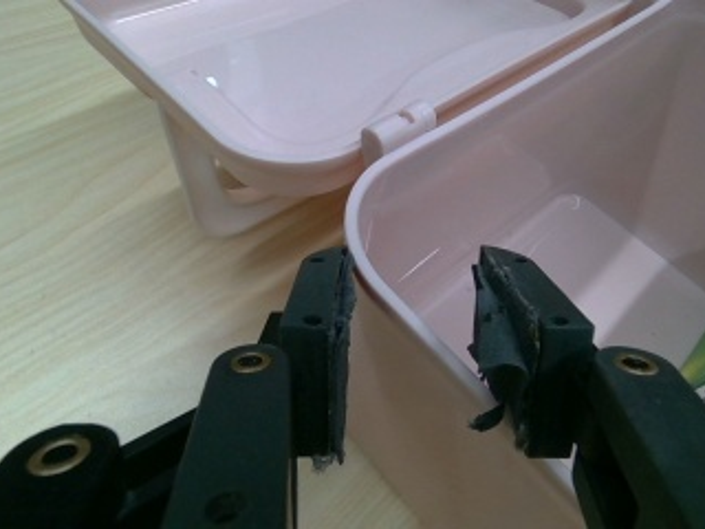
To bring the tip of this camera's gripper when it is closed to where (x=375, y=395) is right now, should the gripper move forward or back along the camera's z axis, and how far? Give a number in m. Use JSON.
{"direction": "forward", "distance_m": 0.033}

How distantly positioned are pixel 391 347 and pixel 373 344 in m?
0.01

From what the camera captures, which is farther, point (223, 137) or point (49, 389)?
point (49, 389)

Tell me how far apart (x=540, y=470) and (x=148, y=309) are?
19.1 cm

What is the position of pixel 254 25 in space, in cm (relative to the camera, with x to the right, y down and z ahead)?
(-4.2, -10.2, 20.4)

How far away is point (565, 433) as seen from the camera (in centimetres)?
7.7

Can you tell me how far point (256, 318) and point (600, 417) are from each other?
180 mm

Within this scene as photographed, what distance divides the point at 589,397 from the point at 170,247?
215 millimetres

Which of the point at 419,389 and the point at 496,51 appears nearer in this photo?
the point at 419,389

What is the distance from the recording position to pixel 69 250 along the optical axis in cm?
23.5

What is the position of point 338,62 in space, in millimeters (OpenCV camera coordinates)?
(-6, -81, 191)

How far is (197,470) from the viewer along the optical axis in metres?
0.05

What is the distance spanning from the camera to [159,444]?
0.06 metres

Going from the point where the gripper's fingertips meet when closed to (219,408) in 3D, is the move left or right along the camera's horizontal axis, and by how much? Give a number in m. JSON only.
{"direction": "left", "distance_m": 0.032}

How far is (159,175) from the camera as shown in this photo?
0.27m

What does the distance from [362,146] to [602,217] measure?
0.712 feet

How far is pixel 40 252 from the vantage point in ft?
0.77

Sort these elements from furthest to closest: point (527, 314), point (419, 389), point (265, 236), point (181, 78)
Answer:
point (265, 236)
point (181, 78)
point (419, 389)
point (527, 314)

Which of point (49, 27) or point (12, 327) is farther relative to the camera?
point (49, 27)

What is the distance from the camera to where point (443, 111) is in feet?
0.48

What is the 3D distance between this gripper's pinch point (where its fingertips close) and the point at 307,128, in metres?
0.08

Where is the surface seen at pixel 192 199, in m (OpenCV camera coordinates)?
(-0.068, -0.028, 0.208)

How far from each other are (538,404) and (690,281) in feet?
0.80

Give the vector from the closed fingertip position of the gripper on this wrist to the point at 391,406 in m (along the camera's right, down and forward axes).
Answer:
(-0.004, 0.035, 0.026)

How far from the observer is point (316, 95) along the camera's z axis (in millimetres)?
176

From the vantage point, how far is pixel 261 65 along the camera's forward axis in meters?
0.19

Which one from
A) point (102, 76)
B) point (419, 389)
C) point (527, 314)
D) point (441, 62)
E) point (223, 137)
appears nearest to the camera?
point (527, 314)
